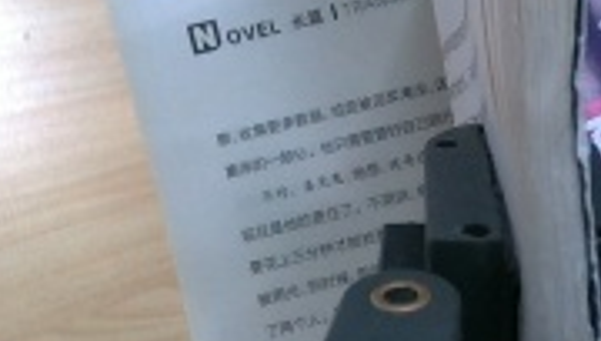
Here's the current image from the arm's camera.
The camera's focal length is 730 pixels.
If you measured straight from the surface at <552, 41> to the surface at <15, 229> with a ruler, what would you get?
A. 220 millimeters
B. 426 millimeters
A.
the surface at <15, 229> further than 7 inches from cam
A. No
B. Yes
B.
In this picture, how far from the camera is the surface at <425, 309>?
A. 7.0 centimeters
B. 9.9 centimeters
A.
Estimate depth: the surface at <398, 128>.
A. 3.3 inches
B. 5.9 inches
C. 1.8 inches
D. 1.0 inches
B.
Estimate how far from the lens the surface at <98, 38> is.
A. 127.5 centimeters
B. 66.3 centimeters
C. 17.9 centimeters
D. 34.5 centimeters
D.
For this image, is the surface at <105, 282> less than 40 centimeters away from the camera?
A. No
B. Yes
B.
